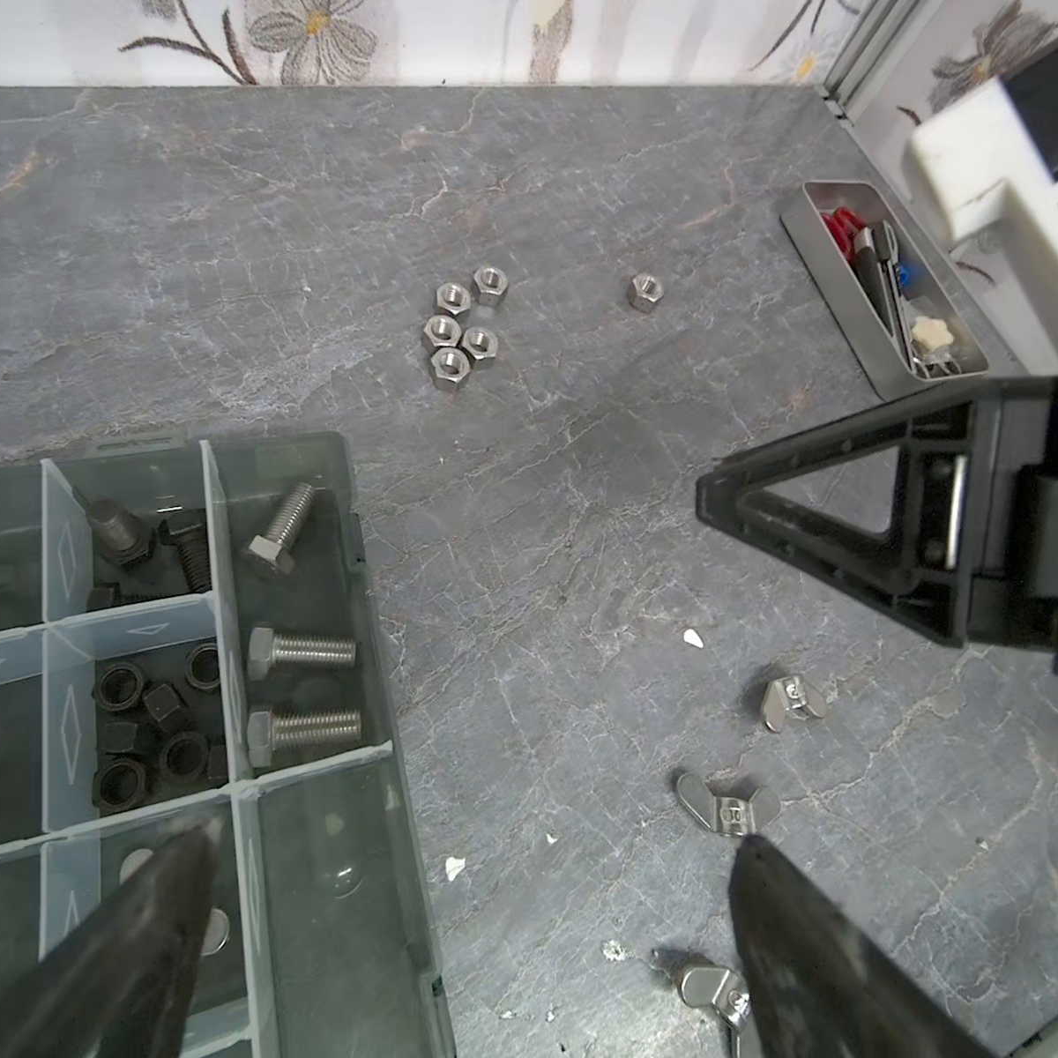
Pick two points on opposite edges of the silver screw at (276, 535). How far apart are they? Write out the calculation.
Actual span: about 4.5 cm
Edge pixels: (265, 569), (291, 489)
Apparent span = sqrt((291 - 265)^2 + (569 - 489)^2) = 84 px
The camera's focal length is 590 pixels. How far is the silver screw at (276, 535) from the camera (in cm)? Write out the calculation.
Distance from the camera = focal length * actual span / apparent span = 590 * 4.5 / 84 = 31.6 cm
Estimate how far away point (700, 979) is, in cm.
26.8
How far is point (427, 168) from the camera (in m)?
0.467
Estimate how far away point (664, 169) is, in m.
0.531
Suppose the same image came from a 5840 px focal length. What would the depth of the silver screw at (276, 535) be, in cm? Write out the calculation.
Distance from the camera = focal length * actual span / apparent span = 5840 * 4.5 / 84 = 312.9 cm
